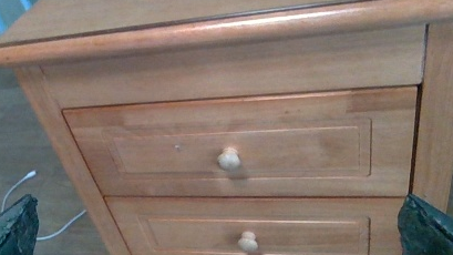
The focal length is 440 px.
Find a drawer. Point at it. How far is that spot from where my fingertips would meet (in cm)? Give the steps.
Where the fingertips would meet: pixel (207, 205), depth: about 10.0 cm
Drawer: pixel (332, 144), depth: about 45.7 cm
Forward = object depth - fingertip depth = 45.7 - 10.0 = 35.7 cm
Right of the fingertips: about 15.9 cm
Down from the fingertips: about 1.7 cm
Total distance = sqrt(forward^2 + right^2 + down^2) = sqrt(35.7^2 + 15.9^2 + 1.7^2) = 39.1 cm
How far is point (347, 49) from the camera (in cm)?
38.9
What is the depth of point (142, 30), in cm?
41.9
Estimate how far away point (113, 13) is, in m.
0.46
